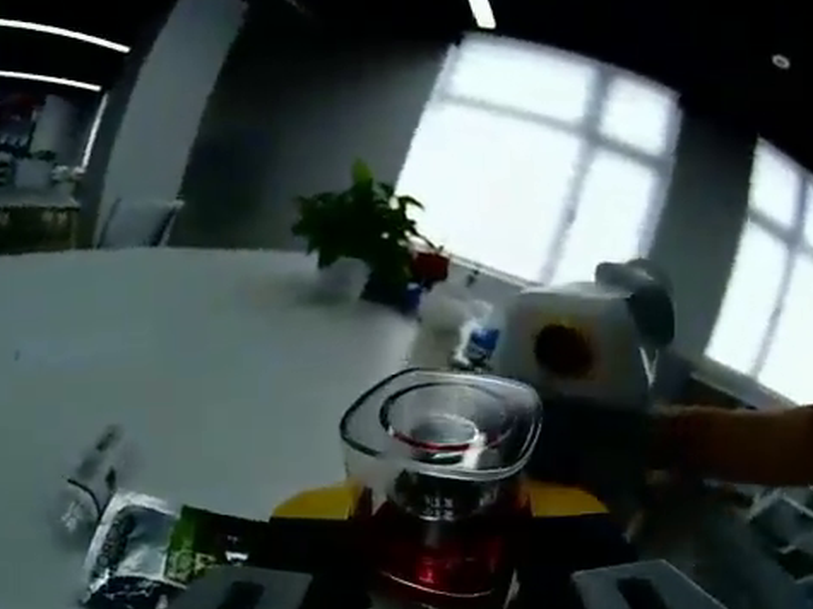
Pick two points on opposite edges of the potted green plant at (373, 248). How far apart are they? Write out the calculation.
Real size ≈ 31.5 cm
Edge pixels: (337, 192), (399, 287)
Size in the image = √((399 − 337)² + (287 − 192)²) = 113 px
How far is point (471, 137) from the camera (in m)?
2.152
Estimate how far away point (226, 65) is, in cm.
226.5
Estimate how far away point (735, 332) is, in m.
1.857
